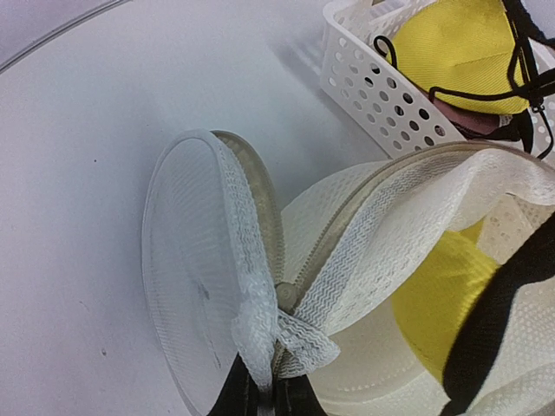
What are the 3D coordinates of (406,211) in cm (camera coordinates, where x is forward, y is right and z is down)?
(8.2, 4.0, 0.2)

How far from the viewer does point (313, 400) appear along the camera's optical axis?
0.060 m

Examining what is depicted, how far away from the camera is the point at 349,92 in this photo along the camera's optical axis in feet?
0.712

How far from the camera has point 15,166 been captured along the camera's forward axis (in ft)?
0.718

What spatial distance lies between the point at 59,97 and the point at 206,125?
17.5 centimetres

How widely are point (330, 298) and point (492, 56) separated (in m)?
0.246

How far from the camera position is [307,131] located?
0.778ft

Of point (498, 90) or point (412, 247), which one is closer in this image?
point (412, 247)

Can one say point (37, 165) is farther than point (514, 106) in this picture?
Yes

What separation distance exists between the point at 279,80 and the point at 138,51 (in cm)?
15.3

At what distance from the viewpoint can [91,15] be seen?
290 mm

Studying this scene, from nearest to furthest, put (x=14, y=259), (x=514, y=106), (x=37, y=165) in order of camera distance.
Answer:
(x=514, y=106), (x=14, y=259), (x=37, y=165)

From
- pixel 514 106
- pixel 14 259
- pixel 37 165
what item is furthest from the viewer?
pixel 37 165

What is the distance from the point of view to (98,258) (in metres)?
0.200

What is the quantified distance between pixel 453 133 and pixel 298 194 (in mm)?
118

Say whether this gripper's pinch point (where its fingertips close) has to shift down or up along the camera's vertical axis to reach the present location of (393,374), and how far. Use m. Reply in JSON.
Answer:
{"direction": "down", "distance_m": 0.072}

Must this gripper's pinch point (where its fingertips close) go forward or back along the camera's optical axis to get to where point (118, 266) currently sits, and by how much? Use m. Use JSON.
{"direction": "forward", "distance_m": 0.106}

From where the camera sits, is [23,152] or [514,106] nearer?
[514,106]

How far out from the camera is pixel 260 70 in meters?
0.254

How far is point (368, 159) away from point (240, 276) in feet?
0.630

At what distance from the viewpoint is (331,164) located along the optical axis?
0.229m

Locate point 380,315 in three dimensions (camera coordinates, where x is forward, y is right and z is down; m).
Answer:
(0.189, 0.077, 0.079)

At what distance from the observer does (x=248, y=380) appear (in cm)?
6.8

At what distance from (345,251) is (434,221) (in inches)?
1.12

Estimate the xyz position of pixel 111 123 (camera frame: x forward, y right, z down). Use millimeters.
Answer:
(234, -143, -72)

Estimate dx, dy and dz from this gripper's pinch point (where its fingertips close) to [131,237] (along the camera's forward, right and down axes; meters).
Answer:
(0.113, -0.104, -0.027)

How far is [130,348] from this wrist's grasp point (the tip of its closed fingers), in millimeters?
146
